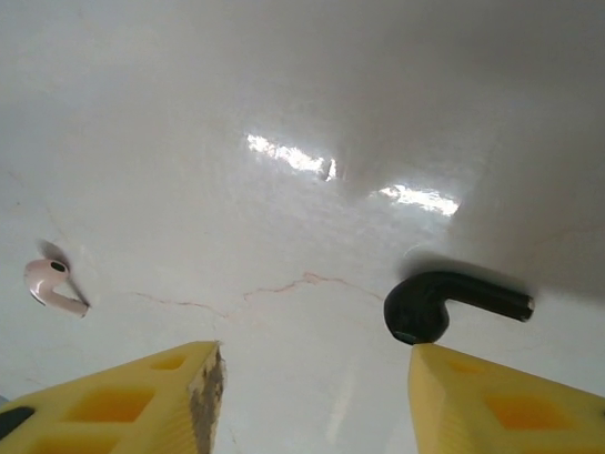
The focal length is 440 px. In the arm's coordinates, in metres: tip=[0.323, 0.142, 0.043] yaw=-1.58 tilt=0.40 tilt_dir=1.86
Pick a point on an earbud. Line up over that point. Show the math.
Earbud: pixel (43, 273)
Spot straight below the gripper: (358, 274)
Offset right in the picture ≈ -0.130 m
Offset up in the picture ≈ -0.039 m
Picture right, in the arm's axes = (cos(yaw), sin(yaw)) = (cos(-1.58), sin(-1.58)) = (-0.009, -1.000)
Picture up, in the arm's axes = (-sin(yaw), cos(yaw)) = (1.000, -0.009)
Move = offset right × picture right + offset up × picture up = -0.130 × (-0.009, -1.000) + (-0.039) × (1.000, -0.009) = (-0.038, 0.130) m
Goal = tip + move = (0.323, 0.142) + (-0.038, 0.130) = (0.285, 0.272) m
Length of the move = √((-0.038)² + 0.130²) = 0.135 m
Lined up already (within 0.02 m)? 0.135 ≥ 0.02, so no
